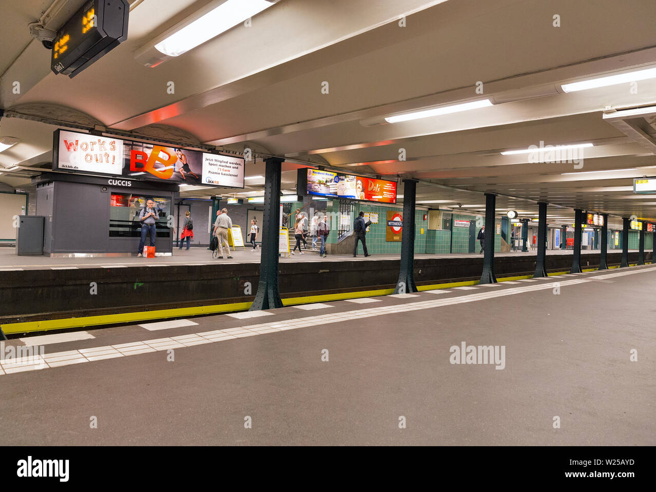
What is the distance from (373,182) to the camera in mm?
9772

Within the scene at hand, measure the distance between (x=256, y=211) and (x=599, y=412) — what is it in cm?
2735

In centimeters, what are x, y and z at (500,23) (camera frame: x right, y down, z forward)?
(133, -171, 322)

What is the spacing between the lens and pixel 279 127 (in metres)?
6.09

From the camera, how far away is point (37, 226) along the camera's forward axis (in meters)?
12.6

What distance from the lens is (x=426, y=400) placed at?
313 cm

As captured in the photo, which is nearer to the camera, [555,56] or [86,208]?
[555,56]

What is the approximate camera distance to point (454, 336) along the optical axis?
16.9ft

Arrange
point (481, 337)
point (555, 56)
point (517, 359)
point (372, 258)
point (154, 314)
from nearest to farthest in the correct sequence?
point (555, 56), point (517, 359), point (481, 337), point (154, 314), point (372, 258)

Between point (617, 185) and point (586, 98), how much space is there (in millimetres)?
7759

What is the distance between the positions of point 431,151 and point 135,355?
5.91 m

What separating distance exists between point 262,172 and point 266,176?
5357 millimetres

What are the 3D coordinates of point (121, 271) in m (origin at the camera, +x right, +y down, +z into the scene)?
(-4.23, 0.53, 8.53)

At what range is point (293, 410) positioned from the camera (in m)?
2.89

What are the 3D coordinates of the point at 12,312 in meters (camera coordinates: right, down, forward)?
(-5.51, 1.15, 7.24)

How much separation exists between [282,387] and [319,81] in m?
3.26

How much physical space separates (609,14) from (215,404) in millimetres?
3861

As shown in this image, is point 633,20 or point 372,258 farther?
point 372,258

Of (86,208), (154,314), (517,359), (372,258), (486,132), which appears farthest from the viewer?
(372,258)

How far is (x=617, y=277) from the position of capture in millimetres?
14495

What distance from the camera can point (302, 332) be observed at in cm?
517

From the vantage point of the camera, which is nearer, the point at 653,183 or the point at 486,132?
the point at 486,132

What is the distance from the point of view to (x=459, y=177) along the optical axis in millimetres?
10143
